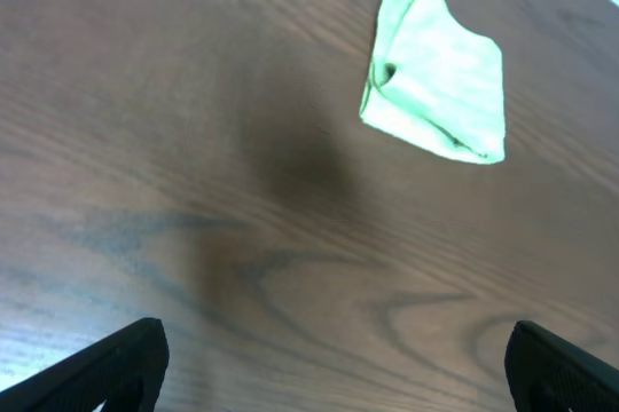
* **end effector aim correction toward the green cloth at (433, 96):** right 3.5 in, then up 0.6 in
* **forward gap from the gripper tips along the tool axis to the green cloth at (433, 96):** 10.6 in
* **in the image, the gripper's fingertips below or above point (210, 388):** above
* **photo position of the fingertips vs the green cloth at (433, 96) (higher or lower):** lower
